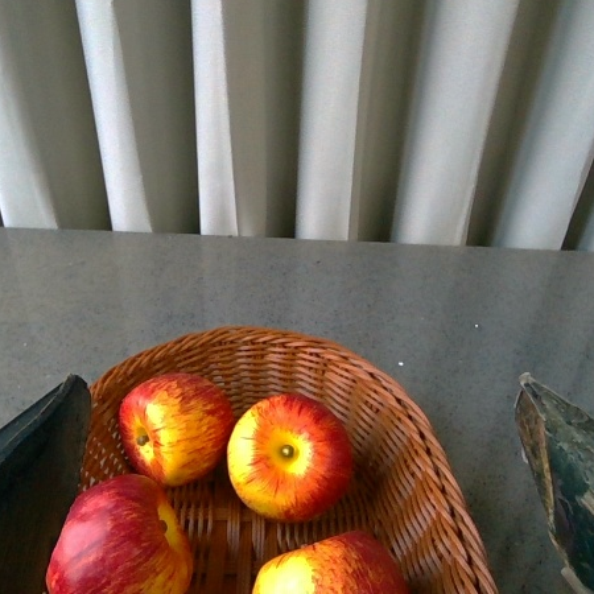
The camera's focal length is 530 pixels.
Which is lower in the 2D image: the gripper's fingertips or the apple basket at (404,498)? the apple basket at (404,498)
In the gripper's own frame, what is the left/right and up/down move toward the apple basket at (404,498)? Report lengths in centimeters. right: 8.1, then down: 18.9
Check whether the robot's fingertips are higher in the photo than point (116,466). yes
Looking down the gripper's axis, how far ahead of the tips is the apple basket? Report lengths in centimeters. 12.3
